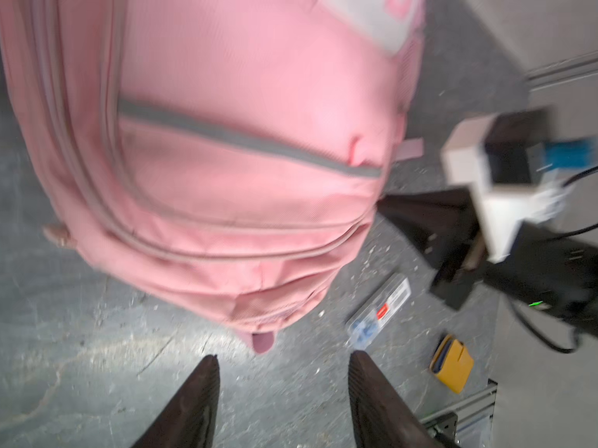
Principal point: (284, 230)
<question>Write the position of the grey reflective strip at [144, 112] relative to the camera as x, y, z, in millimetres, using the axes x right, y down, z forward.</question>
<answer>(-73, -53, 135)</answer>
